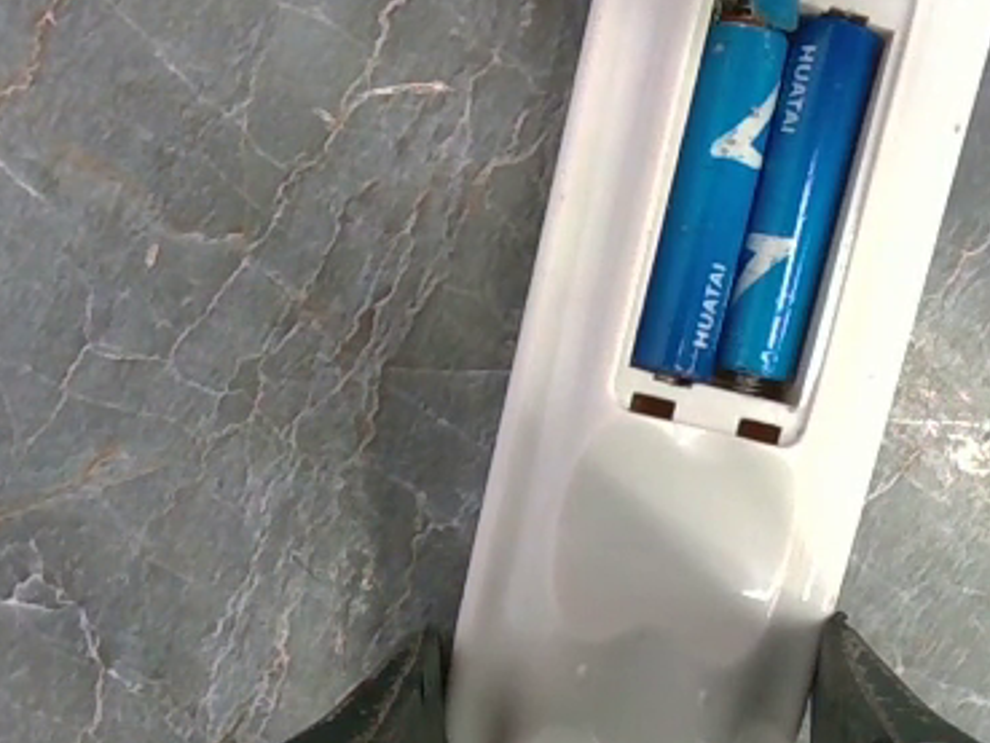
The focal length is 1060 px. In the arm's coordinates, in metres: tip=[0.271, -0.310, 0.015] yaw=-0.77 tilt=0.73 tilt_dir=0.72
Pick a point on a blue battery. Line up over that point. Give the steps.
Blue battery: at (733, 103)
Going straight down, the gripper lands at: (635, 660)
Gap right in the image ≈ 0.010 m
Gap up in the image ≈ 0.071 m
Image right, in the arm's axes = (cos(yaw), sin(yaw)) = (cos(-0.77), sin(-0.77)) = (0.718, -0.696)
Image up, in the arm's axes = (-sin(yaw), cos(yaw)) = (0.696, 0.718)
Move = gap right × image right + gap up × image up = 0.010 × (0.718, -0.696) + 0.071 × (0.696, 0.718) = (0.057, 0.044) m
New position = tip + move = (0.271, -0.310) + (0.057, 0.044) = (0.328, -0.266) m
Distance to move = √(0.057² + 0.044²) = 0.072 m
Already lined up (within 0.02 m)? 0.072 ≥ 0.02, so no
